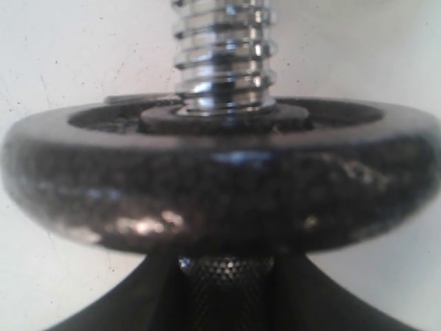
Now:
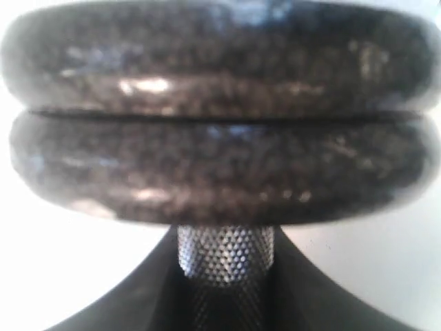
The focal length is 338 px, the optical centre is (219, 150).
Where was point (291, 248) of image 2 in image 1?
on the gripper
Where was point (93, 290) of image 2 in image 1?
[55, 244]
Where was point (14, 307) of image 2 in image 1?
out of view
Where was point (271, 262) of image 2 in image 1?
on the gripper
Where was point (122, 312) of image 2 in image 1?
on the gripper
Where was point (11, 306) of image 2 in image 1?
out of view
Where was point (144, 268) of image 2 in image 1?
on the gripper
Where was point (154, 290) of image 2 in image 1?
on the gripper
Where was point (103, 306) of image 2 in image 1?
on the gripper
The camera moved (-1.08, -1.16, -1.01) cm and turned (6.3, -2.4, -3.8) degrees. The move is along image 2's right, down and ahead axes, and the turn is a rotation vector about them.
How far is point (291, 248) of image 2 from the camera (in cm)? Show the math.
Match in image 1: it moves with the camera, so can't triangulate
Depth ≈ 9.3 cm
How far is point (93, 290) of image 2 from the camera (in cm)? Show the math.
Match in image 1: (55, 244)
Lens distortion: small
Corrected for the turn = (55, 244) rotated by (-6.3, 2.4, 3.8) degrees = (60, 272)
Shift in x = 60 - 93 = -33 px
Pixels from centre = 60 - 219 = -159 px
Depth = (focal length × move right - pixels from centre × move ahead) / shift = (338 × (-1.08) - (-159) × (-1.01)) / (-33) = (-365.04 - 160.59) / (-33) = -525.63 / (-33) = 15.9 cm
